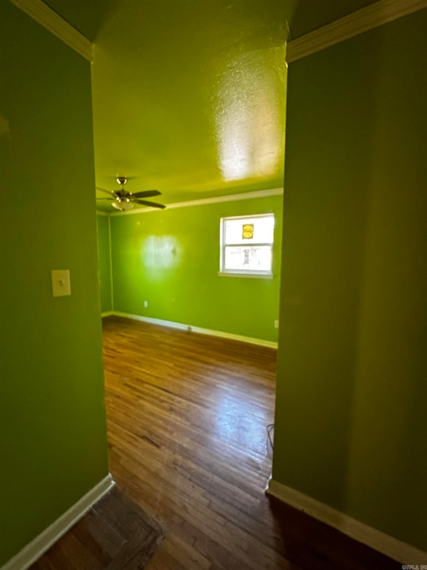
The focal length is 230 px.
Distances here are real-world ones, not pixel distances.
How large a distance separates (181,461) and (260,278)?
9.08 feet

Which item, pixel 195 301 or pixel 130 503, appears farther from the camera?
pixel 195 301

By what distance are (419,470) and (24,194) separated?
6.89ft

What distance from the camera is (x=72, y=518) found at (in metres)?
1.22

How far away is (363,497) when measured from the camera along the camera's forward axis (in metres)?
1.15

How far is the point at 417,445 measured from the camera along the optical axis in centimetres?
102

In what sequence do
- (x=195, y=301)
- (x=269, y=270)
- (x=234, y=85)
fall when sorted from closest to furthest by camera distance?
(x=234, y=85) → (x=269, y=270) → (x=195, y=301)

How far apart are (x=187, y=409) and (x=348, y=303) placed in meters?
1.75

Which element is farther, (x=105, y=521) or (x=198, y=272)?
(x=198, y=272)

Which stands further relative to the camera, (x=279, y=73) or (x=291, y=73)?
(x=279, y=73)

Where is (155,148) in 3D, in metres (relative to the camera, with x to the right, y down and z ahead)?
(-0.59, -1.40, 2.38)

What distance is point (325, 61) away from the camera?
1095 millimetres

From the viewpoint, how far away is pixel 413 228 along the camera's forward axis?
0.96 m

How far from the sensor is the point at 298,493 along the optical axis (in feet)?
4.33

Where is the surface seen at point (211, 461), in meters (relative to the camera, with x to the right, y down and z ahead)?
(-0.02, 1.23, 1.61)

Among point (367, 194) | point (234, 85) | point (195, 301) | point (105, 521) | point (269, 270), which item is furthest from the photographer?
point (195, 301)

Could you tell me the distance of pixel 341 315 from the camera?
114 centimetres

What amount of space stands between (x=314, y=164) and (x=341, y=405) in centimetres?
122

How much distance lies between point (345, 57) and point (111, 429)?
2791mm

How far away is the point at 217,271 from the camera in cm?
422

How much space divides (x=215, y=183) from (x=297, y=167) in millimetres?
2499

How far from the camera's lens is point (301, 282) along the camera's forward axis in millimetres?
1225

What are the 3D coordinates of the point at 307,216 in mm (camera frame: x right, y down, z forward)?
(485, -353, 1186)
